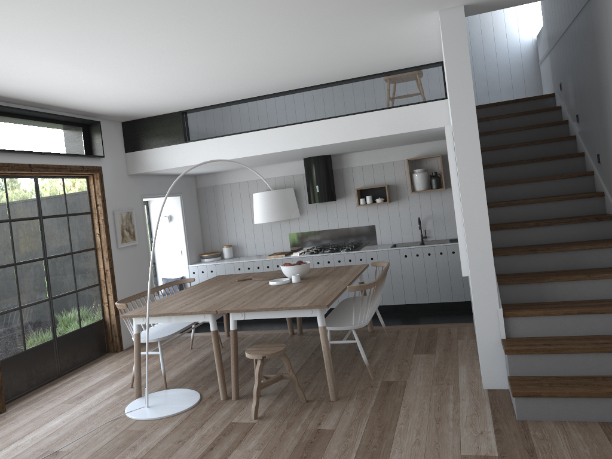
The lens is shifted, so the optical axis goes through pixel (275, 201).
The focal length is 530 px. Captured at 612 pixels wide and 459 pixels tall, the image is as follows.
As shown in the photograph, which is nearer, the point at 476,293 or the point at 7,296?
the point at 476,293

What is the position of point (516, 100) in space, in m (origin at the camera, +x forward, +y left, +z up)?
(6.30, -2.87, 1.21)

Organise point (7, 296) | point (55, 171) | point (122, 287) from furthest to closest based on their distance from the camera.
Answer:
point (122, 287) > point (55, 171) > point (7, 296)

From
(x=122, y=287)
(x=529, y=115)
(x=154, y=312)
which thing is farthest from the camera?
(x=122, y=287)

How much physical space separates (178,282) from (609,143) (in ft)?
14.7

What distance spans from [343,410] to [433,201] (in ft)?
14.2

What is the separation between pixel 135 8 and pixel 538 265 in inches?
142

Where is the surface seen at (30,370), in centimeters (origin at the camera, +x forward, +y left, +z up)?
(523, 242, -168)

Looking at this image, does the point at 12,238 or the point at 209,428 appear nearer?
the point at 209,428

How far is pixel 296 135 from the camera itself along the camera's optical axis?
6.16 metres

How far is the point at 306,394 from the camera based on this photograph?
168 inches

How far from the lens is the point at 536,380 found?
3512 mm

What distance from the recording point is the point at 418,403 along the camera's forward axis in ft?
12.5

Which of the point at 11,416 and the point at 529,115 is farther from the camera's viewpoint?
the point at 529,115

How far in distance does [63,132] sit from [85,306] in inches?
79.2

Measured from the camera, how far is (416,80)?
578cm

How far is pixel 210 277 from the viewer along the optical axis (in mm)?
8060

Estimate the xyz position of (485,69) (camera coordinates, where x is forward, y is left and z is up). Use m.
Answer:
(7.24, -2.87, 1.80)

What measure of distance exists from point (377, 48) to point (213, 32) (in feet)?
5.52

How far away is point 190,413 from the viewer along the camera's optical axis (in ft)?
13.6

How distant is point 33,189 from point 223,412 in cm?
312

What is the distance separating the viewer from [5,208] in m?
5.17

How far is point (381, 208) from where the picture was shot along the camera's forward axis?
776cm
